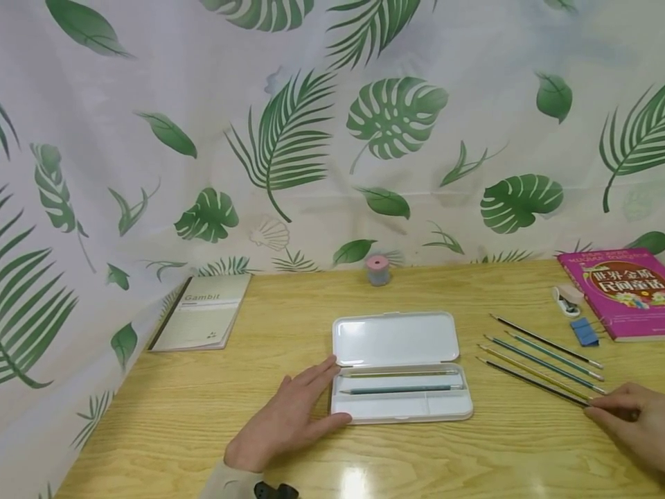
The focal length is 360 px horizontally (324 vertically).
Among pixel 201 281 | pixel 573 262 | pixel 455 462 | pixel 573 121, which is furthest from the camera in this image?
pixel 201 281

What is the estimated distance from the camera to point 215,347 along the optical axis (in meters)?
0.662

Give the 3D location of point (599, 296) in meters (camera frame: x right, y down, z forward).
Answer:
(0.473, 0.092, 0.602)

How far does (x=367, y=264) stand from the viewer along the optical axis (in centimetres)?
72.3

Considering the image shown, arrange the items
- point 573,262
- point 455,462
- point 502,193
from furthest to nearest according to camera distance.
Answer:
point 573,262, point 502,193, point 455,462

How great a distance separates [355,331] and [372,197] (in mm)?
257

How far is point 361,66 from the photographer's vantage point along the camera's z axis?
1.576ft

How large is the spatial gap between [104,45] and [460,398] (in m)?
0.691

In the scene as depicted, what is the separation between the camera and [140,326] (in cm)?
68.7

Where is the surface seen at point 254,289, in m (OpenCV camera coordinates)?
(-0.165, 0.093, 0.779)

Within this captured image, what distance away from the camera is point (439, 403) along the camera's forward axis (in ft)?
1.651

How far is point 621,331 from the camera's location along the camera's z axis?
546mm

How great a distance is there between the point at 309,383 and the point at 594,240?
62.6cm

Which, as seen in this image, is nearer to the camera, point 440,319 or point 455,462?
point 455,462

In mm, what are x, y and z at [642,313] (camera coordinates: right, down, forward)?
(519, 119, 564)

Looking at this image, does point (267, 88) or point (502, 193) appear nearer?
point (267, 88)

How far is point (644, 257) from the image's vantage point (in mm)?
658

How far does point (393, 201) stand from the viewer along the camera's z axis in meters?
0.637

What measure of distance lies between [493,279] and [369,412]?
14.83 inches

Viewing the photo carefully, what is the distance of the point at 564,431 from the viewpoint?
1.512ft

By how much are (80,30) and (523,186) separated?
663mm

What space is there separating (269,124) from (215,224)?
0.260 metres

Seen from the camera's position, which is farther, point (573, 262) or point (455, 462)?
point (573, 262)
